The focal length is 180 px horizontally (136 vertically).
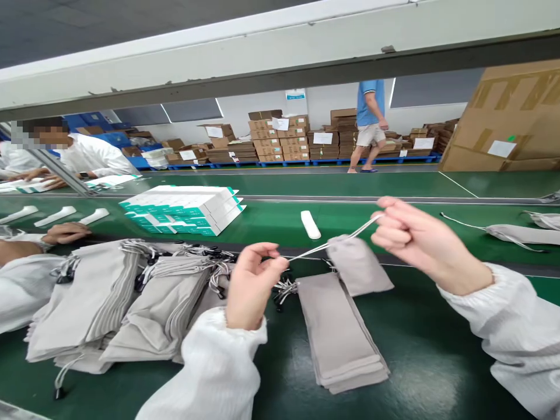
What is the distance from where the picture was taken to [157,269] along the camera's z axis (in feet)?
1.161

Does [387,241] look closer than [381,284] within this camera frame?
Yes

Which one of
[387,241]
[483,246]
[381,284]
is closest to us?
[387,241]

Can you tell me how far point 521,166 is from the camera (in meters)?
0.705

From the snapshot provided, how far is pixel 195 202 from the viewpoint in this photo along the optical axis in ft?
1.896

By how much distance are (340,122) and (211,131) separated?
8.260ft

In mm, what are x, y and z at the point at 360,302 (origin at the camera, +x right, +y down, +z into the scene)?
(152, 230, 325)

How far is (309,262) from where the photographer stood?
1.393ft

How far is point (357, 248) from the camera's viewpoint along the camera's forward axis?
23.4cm

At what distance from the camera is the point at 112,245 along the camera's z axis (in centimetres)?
35.9

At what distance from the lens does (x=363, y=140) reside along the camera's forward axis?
2223mm

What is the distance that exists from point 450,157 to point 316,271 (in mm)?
1401

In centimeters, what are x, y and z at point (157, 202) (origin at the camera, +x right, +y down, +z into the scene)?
(-37.6, -3.3, 63.2)

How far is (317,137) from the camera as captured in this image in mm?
3064

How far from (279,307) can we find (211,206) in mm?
405

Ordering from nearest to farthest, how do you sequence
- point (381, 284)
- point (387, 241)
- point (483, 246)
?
1. point (387, 241)
2. point (381, 284)
3. point (483, 246)

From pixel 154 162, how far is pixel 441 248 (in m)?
5.445

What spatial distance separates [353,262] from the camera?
242mm

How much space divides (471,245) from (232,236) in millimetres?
739

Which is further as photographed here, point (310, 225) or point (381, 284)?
point (310, 225)

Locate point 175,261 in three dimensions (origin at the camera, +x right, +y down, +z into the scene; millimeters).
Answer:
(-185, 124, 359)

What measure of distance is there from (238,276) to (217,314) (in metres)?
0.059
